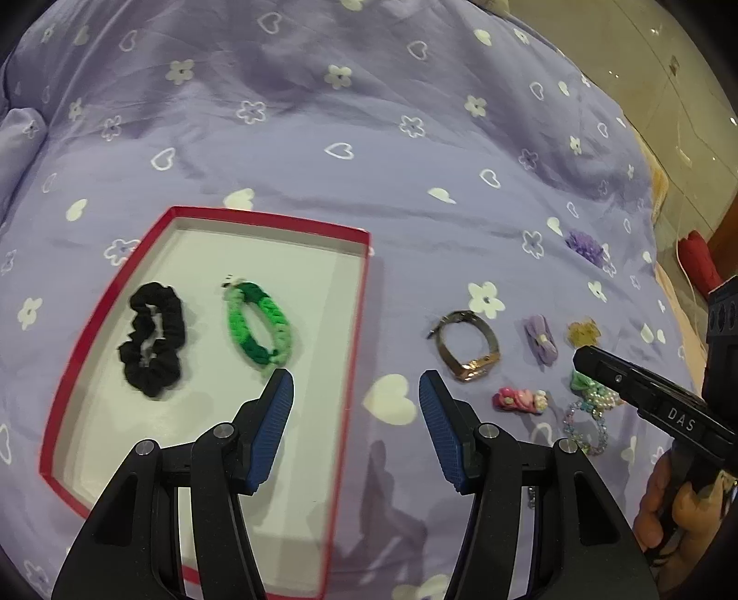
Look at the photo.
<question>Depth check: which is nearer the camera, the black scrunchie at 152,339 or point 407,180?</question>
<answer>the black scrunchie at 152,339</answer>
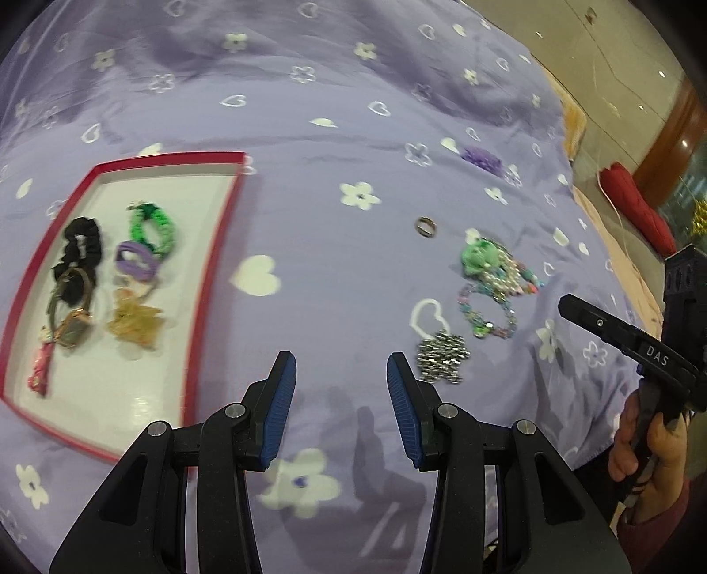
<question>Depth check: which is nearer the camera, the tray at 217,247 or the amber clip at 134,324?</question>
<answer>the amber clip</answer>
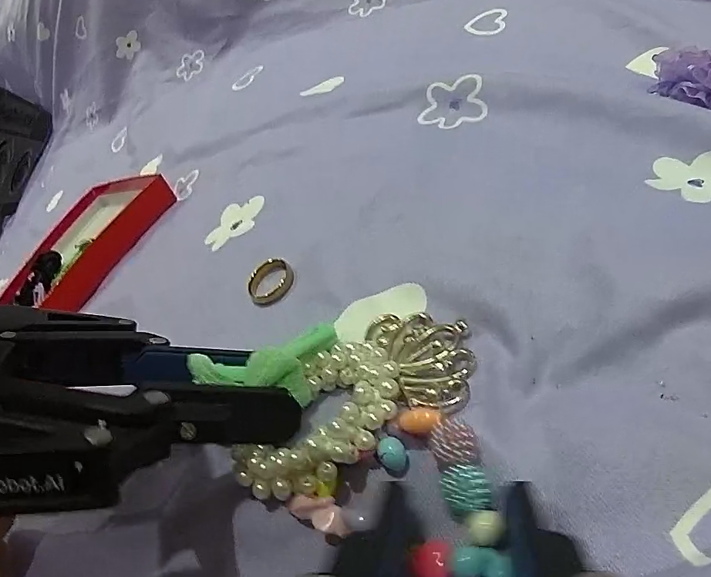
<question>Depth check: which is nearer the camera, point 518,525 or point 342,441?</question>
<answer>point 518,525</answer>
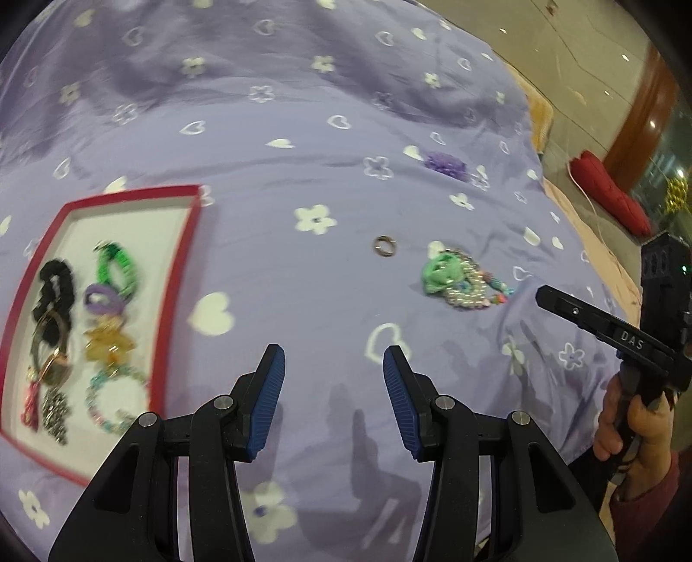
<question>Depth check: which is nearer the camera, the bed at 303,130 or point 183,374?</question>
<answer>point 183,374</answer>
